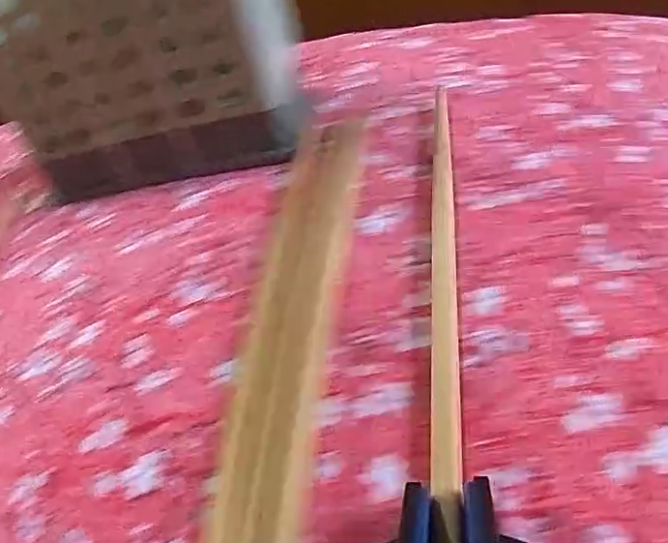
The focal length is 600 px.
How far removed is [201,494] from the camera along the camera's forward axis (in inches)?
5.54

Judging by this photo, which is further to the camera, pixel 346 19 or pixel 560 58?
pixel 346 19

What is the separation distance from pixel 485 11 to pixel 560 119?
48.08 inches

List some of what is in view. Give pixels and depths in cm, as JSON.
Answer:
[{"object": "single chopstick", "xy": [447, 342], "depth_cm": 15.3}]

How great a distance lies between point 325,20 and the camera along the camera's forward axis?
1.351 m

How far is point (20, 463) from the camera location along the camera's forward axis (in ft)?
0.530

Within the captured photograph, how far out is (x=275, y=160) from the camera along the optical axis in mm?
241

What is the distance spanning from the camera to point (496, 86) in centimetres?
25.2

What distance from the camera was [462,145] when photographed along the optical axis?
0.728 ft

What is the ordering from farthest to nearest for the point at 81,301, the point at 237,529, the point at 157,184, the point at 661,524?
the point at 157,184
the point at 81,301
the point at 237,529
the point at 661,524

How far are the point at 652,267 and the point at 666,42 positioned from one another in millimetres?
182

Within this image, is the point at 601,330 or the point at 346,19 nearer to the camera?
the point at 601,330

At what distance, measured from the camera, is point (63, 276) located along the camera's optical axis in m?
0.223

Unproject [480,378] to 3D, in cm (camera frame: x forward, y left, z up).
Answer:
(14.6, -3.7, -2.7)

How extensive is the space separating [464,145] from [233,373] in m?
0.122

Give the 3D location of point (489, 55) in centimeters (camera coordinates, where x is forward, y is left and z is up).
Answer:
(27.6, -7.2, 10.9)

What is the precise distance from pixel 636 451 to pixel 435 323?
0.063 meters

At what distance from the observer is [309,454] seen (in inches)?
5.57
